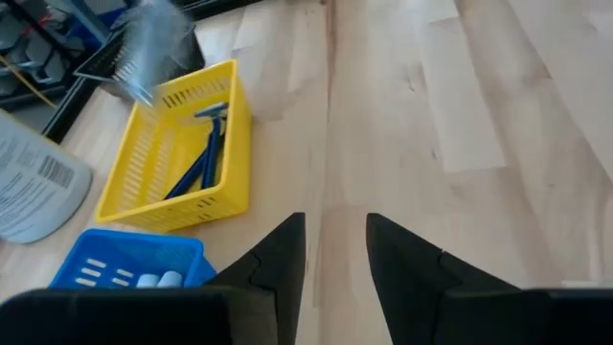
approach-axis distance from the jaw tips to the yellow bin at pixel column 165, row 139 ... 213 mm.
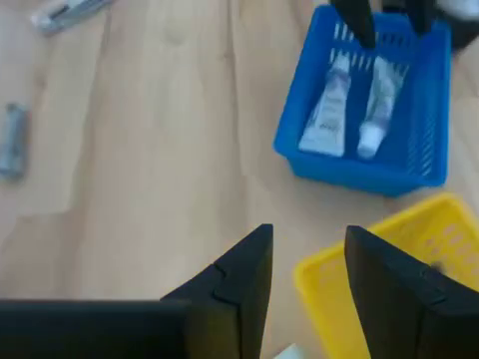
approach-axis distance from the jaw tips to the blue bin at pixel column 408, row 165 ... 155 mm.
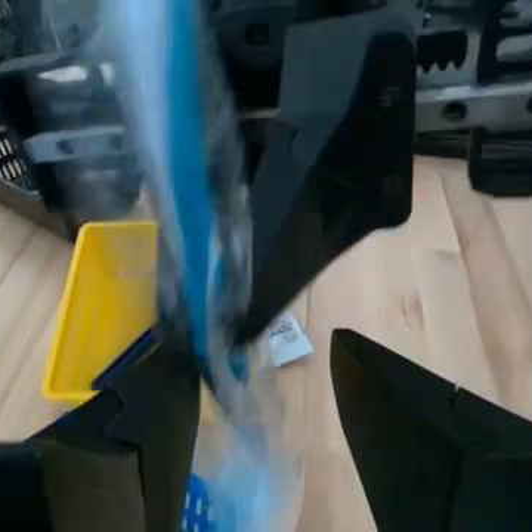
approach-axis distance from the jaw tips to the yellow bin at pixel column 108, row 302 ... 251 mm.
